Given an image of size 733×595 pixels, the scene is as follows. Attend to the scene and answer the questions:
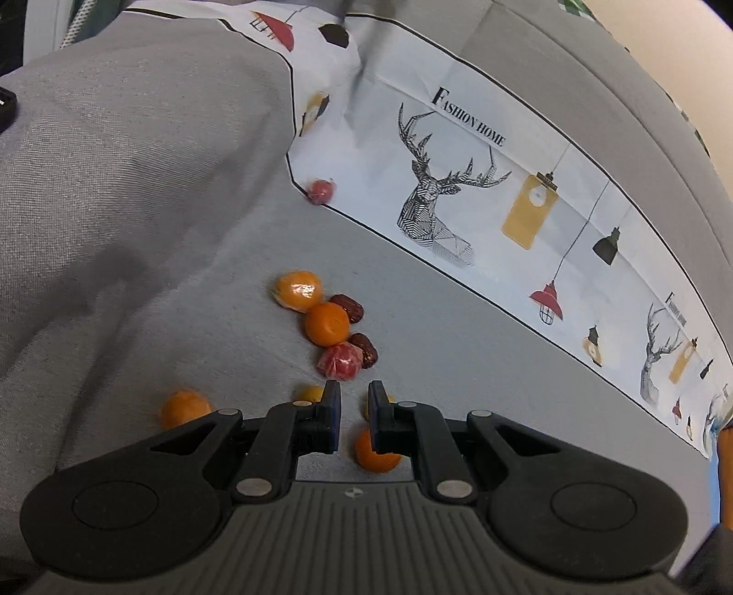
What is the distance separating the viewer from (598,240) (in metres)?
0.472

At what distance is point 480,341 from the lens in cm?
39.3

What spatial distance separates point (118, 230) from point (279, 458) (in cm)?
16.1

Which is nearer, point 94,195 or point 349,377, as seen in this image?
point 94,195

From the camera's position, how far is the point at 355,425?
27.2 centimetres

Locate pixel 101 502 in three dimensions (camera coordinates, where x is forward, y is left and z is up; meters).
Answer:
(0.044, 0.050, -0.039)

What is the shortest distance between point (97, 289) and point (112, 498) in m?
0.158

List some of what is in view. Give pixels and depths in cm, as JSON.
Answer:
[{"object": "fruits", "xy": [328, 325], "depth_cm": 28.3}]

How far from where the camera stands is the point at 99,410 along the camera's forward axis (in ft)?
0.606

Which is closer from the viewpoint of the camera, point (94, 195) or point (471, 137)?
point (94, 195)

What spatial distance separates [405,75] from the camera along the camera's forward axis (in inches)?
15.79

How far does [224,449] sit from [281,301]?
8.52 inches

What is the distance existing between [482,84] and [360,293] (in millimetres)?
361

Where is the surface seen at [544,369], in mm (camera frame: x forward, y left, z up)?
(421, -264, -88)

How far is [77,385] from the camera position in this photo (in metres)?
0.147

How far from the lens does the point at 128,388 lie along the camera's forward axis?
0.205 metres

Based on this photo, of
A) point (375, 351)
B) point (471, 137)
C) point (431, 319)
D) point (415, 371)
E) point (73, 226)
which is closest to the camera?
point (73, 226)

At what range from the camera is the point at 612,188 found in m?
0.432
